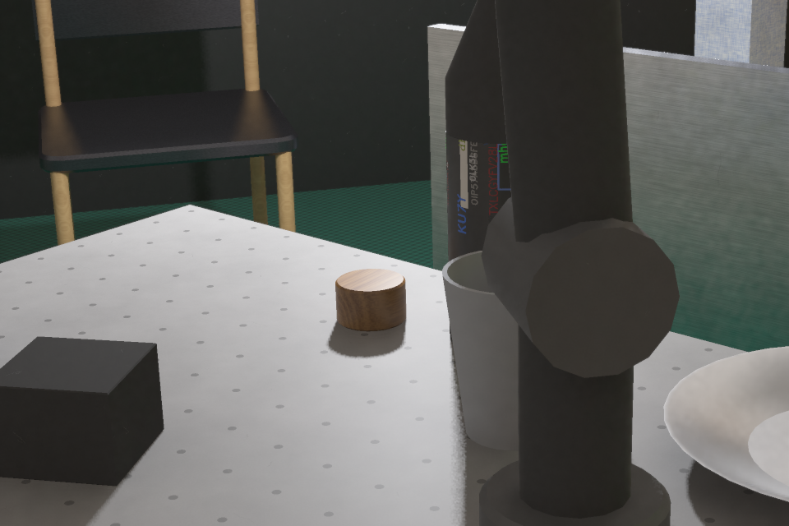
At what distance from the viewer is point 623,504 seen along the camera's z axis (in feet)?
2.499

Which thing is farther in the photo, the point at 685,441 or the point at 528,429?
the point at 685,441

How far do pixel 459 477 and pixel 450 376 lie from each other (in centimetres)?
14.7

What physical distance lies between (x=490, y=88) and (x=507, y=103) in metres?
0.280

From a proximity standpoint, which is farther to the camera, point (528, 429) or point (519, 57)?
point (528, 429)

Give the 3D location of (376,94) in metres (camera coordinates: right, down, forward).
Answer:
(-0.047, -0.429, 3.877)

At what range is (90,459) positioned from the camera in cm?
87.1

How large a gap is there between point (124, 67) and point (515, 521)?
10.200 ft

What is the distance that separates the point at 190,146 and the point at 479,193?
1619 millimetres

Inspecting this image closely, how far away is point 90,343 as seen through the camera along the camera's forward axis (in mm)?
927

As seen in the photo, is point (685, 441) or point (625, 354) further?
point (685, 441)

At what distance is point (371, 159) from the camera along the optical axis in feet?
12.889

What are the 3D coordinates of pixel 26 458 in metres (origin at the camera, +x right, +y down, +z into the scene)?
(-0.213, 0.113, 0.881)

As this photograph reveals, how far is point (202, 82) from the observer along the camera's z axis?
12.363 feet

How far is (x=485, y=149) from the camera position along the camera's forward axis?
0.993 meters

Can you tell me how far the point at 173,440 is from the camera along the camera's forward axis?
0.930 metres

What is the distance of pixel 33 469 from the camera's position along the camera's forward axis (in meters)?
0.882
